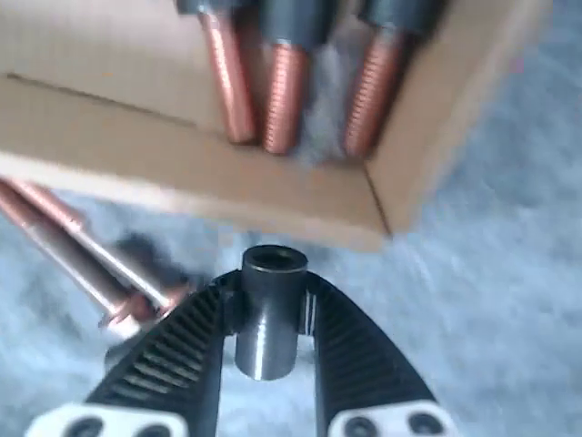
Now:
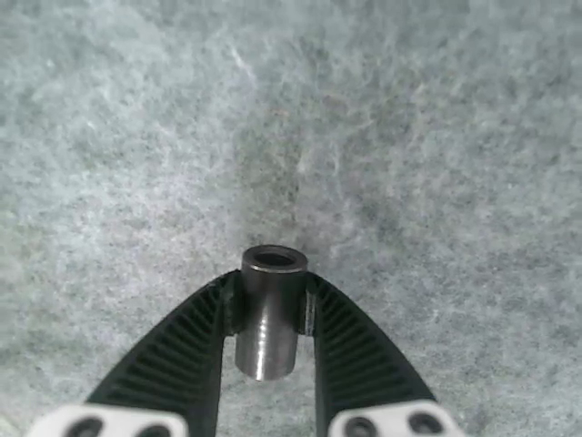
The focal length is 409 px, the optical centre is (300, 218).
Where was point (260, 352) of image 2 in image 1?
moved
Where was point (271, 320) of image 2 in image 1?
moved
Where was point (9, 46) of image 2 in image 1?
out of view
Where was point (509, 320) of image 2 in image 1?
out of view
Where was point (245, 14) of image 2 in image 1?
out of view
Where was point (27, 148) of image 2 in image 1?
[524, 227]
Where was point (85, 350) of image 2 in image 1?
hidden
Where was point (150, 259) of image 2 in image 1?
[532, 337]
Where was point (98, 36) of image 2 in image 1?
out of view
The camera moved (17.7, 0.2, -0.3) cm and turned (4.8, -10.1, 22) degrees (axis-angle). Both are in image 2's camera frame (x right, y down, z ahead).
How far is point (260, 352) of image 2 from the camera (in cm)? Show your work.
Same point in image 1: it moved, so can't triangulate
Depth by eye ≈ 11.8 cm
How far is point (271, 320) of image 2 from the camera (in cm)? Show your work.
Same point in image 1: it moved, so can't triangulate
Depth by eye ≈ 11.5 cm
